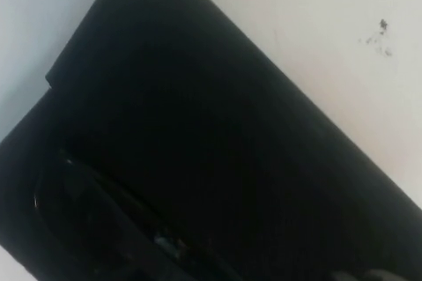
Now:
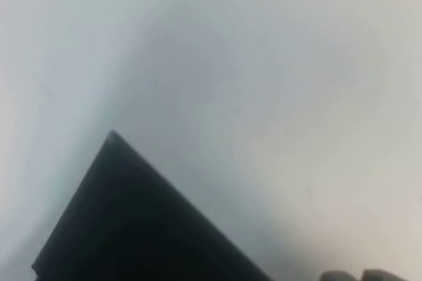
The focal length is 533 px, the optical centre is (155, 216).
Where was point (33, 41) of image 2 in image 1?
out of view
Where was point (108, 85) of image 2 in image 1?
out of view
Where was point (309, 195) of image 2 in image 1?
[281, 43]
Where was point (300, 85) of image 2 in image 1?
out of view
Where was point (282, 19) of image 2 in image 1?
out of view
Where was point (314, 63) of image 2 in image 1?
out of view
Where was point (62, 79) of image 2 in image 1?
out of view
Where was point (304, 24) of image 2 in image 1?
out of view
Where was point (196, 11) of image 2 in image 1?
out of view
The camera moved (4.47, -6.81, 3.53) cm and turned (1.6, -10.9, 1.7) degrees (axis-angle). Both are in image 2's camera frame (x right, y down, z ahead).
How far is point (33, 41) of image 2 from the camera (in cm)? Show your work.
Match in image 1: out of view, so can't triangulate
Estimated depth ≈ 24.1 cm
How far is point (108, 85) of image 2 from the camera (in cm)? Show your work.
Match in image 1: out of view, so can't triangulate
Estimated depth ≈ 22.9 cm
